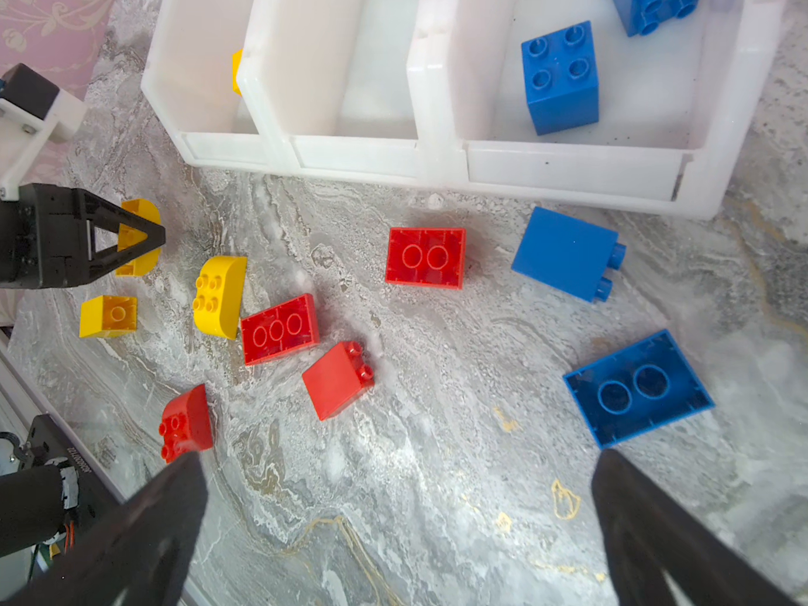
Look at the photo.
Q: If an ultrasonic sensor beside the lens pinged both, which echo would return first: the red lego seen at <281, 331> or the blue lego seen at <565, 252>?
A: the blue lego
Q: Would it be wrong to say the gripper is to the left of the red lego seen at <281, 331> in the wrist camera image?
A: yes
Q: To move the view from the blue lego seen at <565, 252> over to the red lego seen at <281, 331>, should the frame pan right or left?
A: left
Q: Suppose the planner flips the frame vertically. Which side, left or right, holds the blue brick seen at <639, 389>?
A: right
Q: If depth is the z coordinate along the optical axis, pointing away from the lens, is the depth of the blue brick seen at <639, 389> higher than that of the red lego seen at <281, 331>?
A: no
